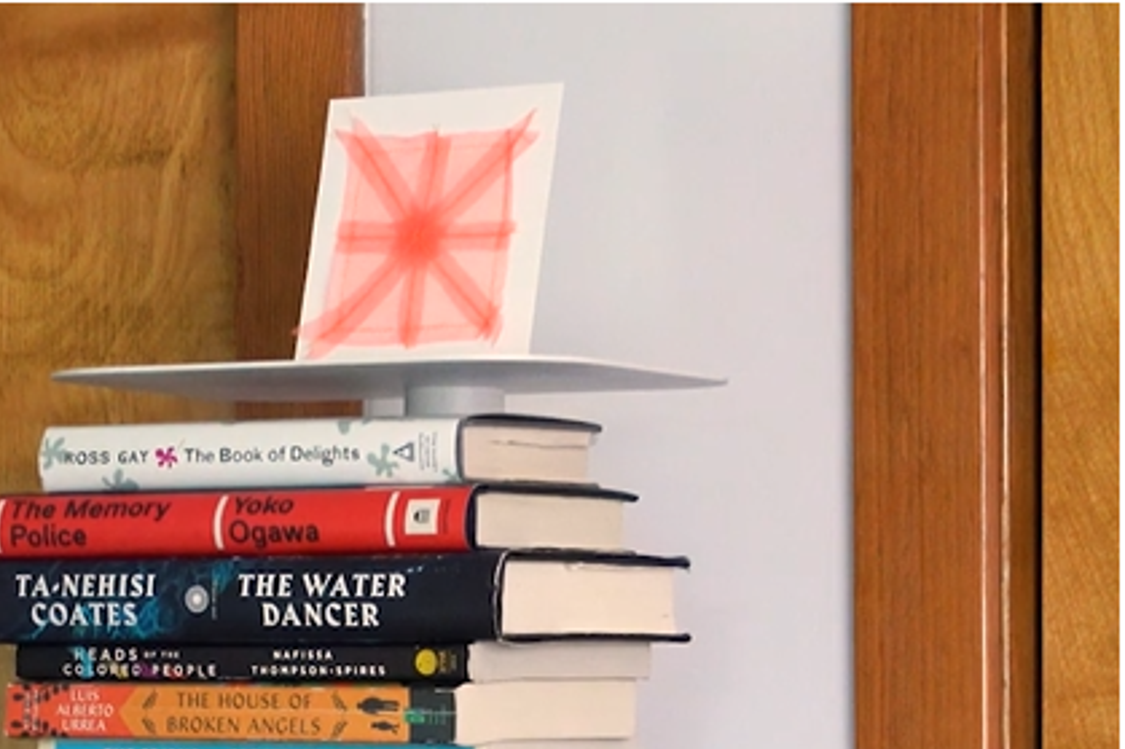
Question: What distance is there between the white greeting card located at (430,224) and the hardback book located at (323,597)?
Answer: approximately 0.16 m

Question: the white greeting card broader than 0.056 m
(Y/N)
Answer: Y

Question: How far is the hardback book located at (323,597) from me, looking through this camera?
Answer: approximately 1.58 m

